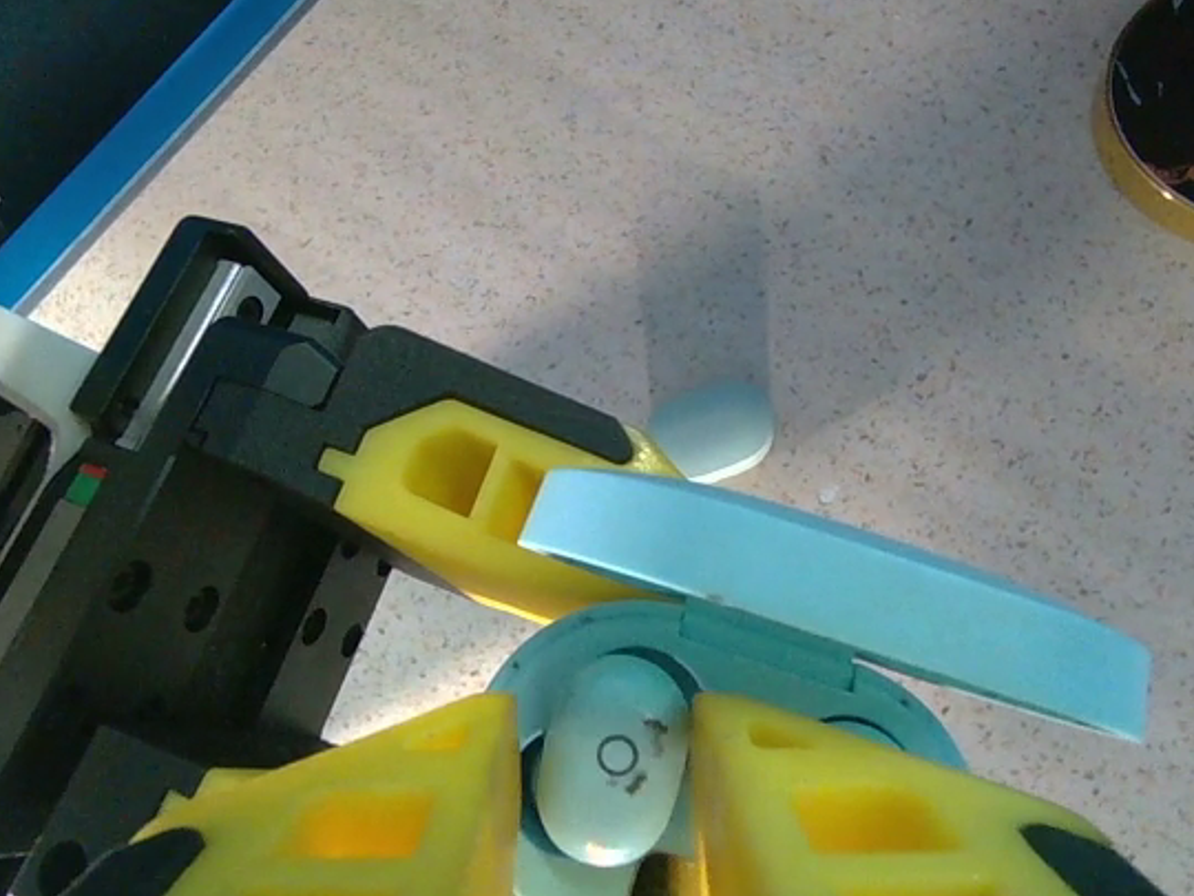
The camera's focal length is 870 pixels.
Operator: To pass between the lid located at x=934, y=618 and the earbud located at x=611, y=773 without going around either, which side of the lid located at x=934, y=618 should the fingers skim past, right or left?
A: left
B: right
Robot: A: left
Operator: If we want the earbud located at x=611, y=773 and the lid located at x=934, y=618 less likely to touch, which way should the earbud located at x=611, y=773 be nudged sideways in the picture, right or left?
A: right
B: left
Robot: B: left
